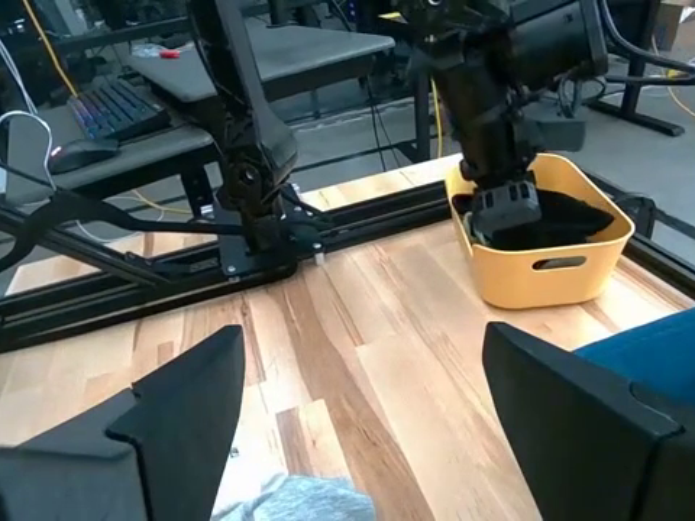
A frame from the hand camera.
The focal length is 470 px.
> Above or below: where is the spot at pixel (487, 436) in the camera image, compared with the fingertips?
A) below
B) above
A
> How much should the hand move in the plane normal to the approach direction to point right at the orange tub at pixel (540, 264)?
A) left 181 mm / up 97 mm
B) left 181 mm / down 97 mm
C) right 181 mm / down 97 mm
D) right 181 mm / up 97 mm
C
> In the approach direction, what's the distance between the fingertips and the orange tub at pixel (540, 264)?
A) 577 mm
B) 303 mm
B
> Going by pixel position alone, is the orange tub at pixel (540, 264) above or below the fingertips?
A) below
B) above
B
